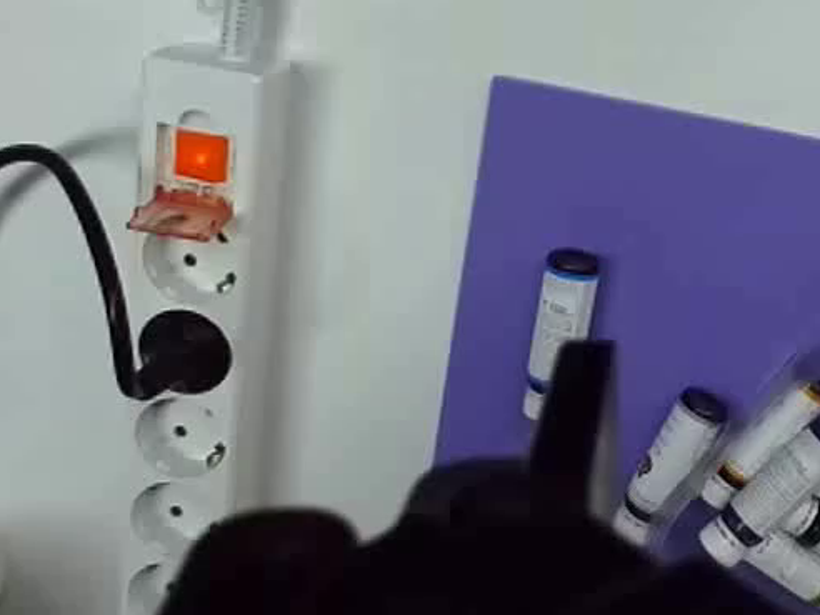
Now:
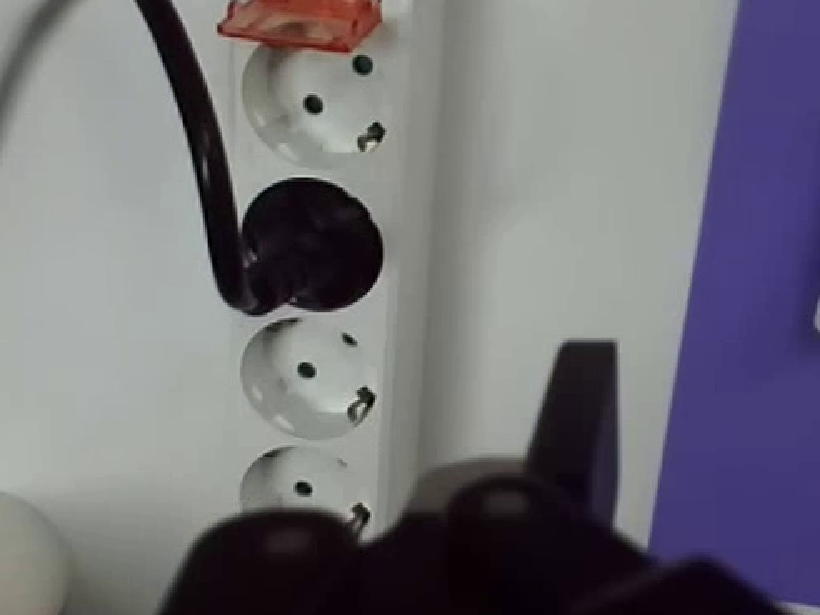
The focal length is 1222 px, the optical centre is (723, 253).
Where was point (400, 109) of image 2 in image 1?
[246, 268]
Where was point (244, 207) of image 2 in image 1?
[138, 328]
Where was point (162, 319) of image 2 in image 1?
[82, 393]
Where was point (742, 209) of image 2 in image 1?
[477, 331]
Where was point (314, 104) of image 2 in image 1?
[190, 259]
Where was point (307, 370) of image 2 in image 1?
[180, 431]
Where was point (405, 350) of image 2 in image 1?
[247, 420]
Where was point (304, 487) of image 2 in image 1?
[176, 510]
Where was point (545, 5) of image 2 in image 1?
[347, 199]
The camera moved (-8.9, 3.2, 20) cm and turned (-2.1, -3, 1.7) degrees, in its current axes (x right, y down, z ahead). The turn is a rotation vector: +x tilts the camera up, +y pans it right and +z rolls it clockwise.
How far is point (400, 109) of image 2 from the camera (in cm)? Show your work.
In image 1: (246, 268)
Lens distortion: small
With the camera's turn undone = (246, 268) rotated by (2.1, 3, -1.7) degrees = (318, 236)
Disparity in y = 236 - 109 = 127 px
Pixels from centre = 236 - 253 = -17 px
Depth = (focal length * move down - pixels from centre * move ahead) / disparity = (1222 * 3.2 - (-17) * 20) / 127 = (3910.4 - (-340)) / 127 = 4250.4 / 127 = 33.5 cm
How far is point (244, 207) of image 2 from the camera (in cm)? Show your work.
In image 1: (138, 328)
Lens distortion: small
With the camera's turn undone = (138, 328) rotated by (2.1, 3, -1.7) degrees = (217, 298)
Disparity in y = 298 - 207 = 91 px
Pixels from centre = 298 - 253 = 45 px
Depth = (focal length * move down - pixels from centre * move ahead) / disparity = (1222 * 3.2 - 45 * 20) / 91 = (3910.4 - 900) / 91 = 3010.4 / 91 = 33.1 cm
